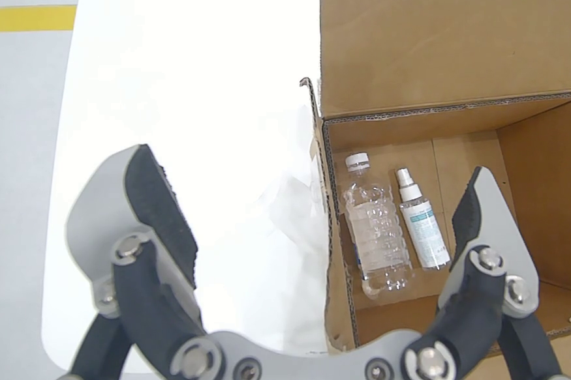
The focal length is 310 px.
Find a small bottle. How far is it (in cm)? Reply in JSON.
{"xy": [417, 212], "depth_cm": 41.6}
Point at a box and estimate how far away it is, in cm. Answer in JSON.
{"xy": [443, 75], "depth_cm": 28.2}
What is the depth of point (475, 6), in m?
0.235
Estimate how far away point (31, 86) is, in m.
1.021
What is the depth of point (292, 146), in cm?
45.1
